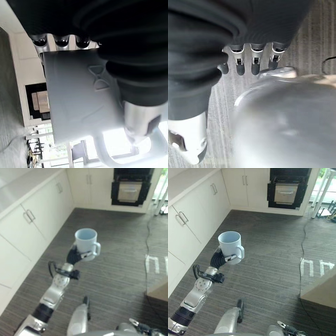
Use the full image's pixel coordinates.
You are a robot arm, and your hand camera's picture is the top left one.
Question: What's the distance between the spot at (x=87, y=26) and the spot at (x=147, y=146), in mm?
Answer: 118 millimetres

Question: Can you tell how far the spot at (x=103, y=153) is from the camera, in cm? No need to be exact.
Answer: 8 centimetres

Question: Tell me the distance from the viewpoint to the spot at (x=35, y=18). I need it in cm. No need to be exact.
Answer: 8 centimetres

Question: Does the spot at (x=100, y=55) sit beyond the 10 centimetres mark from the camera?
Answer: no

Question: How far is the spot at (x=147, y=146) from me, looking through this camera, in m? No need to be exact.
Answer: 0.11 metres

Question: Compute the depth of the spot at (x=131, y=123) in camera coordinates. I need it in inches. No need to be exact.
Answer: 3 inches

